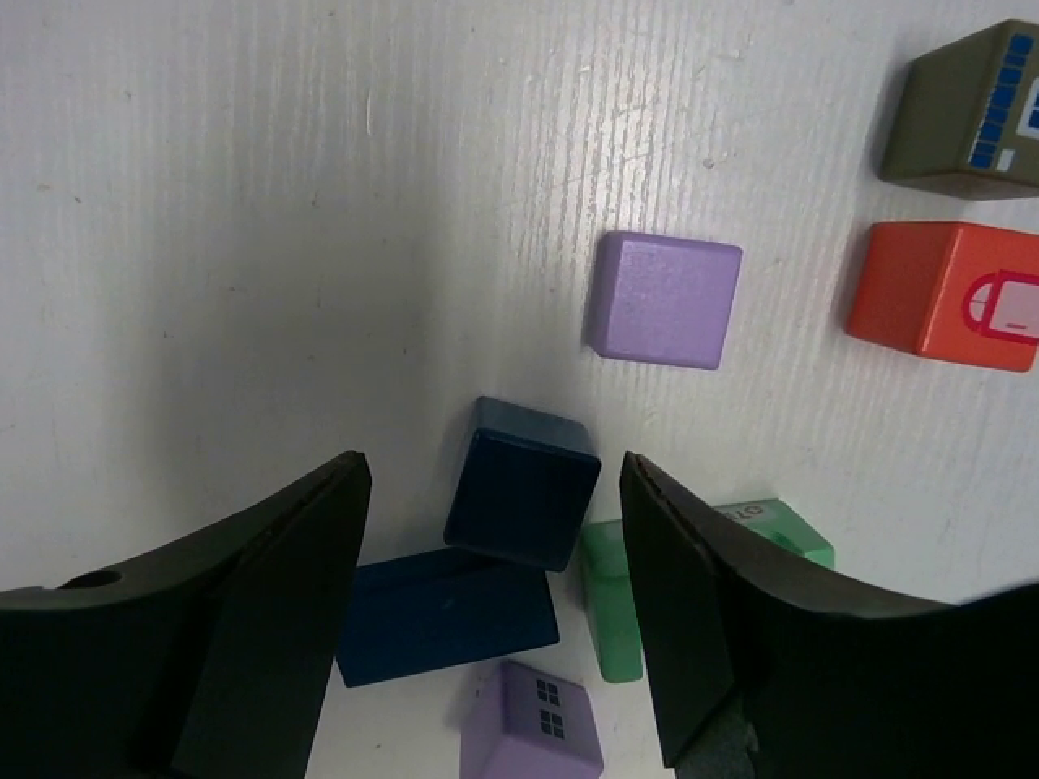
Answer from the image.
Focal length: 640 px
- Which word wrongly describes where the green stepped block at (604, 559) is relative to the blue block at (445, 607), right or left?
- Left.
- Suppose someone at the camera is told the purple cube at (661, 291) is leftward of the blue block at (445, 607). Were they told the truth?
- No.
